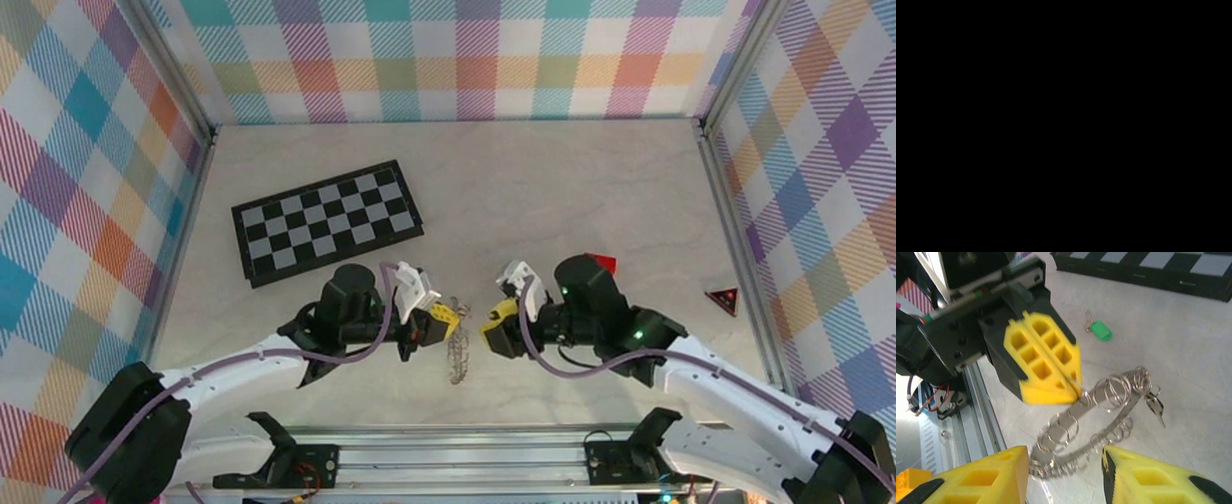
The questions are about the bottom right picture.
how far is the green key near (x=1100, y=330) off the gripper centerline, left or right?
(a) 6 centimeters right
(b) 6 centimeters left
(a)
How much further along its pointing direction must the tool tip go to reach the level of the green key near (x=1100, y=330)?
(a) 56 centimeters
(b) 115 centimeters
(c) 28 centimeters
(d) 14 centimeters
(c)
